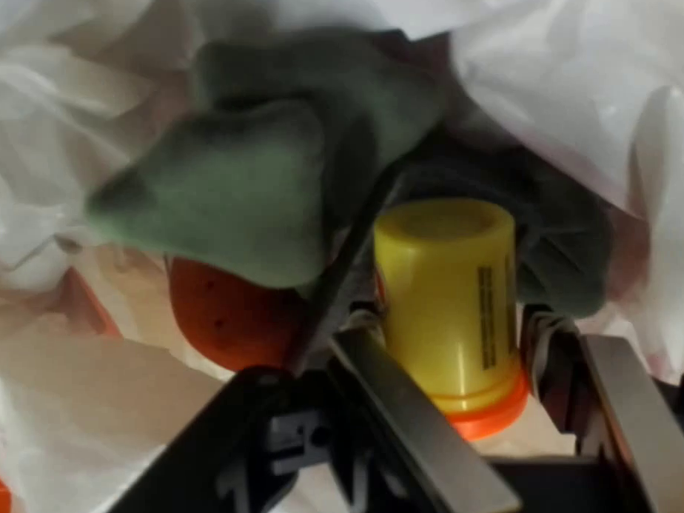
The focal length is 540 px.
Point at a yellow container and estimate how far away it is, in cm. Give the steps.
Location: (443, 239)
Endpoints: (383, 324), (515, 314)
Size in the image = √((515 - 383)² + (324 - 314)²) = 132 px
Physical size ≈ 3.5 cm
Distance from the camera = focal length × physical size / size in the image = 540 × 3.5 / 132 = 14.3 cm
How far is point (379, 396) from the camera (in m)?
0.102
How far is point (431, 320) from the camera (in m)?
0.137
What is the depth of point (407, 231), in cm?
14.0
